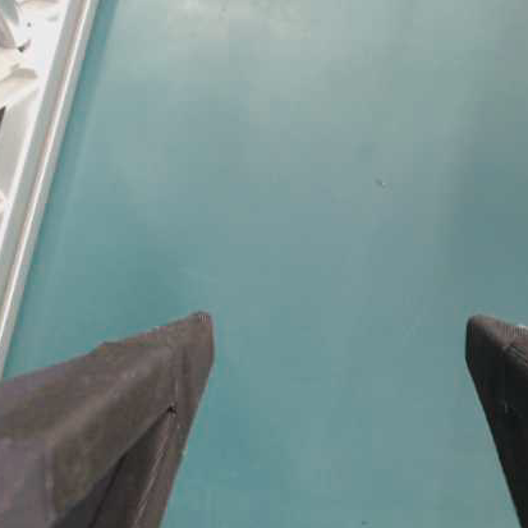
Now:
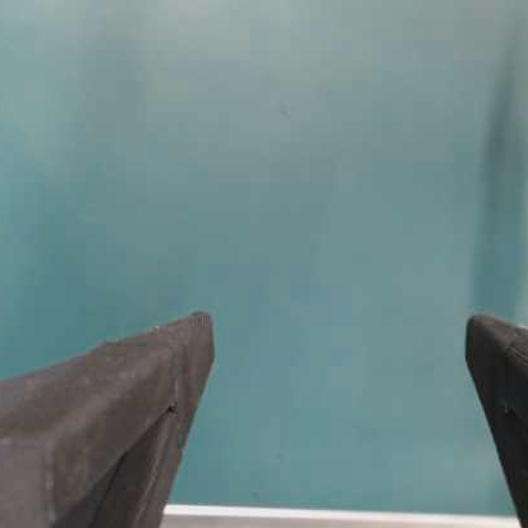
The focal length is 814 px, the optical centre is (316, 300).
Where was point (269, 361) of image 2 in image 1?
[358, 425]
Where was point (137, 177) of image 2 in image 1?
[241, 237]
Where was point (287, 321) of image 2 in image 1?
[377, 388]
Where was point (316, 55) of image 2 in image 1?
[416, 133]
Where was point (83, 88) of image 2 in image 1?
[194, 149]
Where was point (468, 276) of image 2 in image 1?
out of view
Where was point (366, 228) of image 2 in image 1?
[458, 302]
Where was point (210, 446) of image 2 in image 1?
[297, 506]
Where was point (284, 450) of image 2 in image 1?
[369, 515]
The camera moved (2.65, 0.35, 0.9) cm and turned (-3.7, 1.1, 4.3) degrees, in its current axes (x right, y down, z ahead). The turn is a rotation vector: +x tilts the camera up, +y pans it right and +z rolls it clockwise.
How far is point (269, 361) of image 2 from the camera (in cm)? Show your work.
Same point in image 1: (358, 425)
Lens distortion: small
Corrected for the turn = (358, 425) rotated by (3.7, -1.1, -4.3) degrees = (349, 369)
Parallax in x = 349 - 269 = 80 px
Pixels from centre = 349 - 316 = 33 px
Depth = (focal length · move right - pixels from centre · move ahead) / parallax = (814 · 2.65 - 33 · 0.9) / 80 = (2157.1 - 29.7) / 80 = 2127.4 / 80 = 26.6 cm
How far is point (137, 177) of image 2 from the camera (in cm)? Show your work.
Same point in image 1: (241, 237)
Lens distortion: small
Corrected for the turn = (241, 237) rotated by (3.7, -1.1, -4.3) degrees = (218, 190)
Parallax in x = 218 - 137 = 81 px
Pixels from centre = 218 - 316 = -98 px
Depth = (focal length · move right - pixels from centre · move ahead) / parallax = (814 · 2.65 - (-98) · 0.9) / 81 = (2157.1 - (-88.2)) / 81 = 2245.3 / 81 = 27.7 cm
